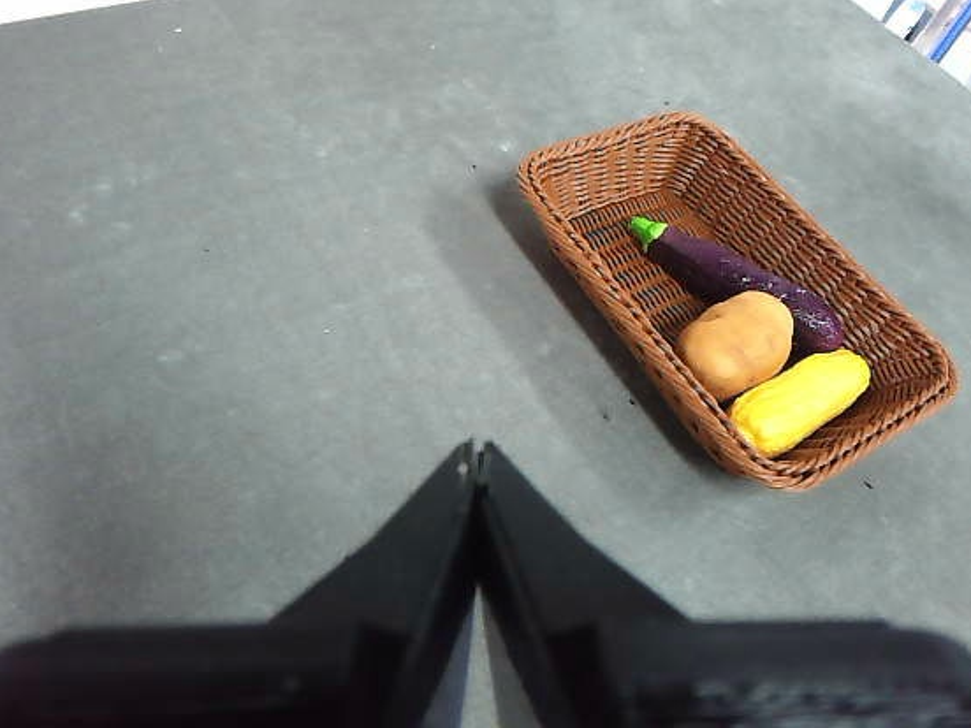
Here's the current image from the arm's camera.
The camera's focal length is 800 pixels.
Question: Teleop here, how wide is the potato at pixel (734, 349) so I can set the jaws, in cm?
Answer: 7.5

Question: Quick one: depth of the yellow corn cob at pixel (811, 393), in cm?
Answer: 49.4

Question: Please report the distance between the lens and the potato at pixel (734, 349). (in cm)
Answer: 49.8

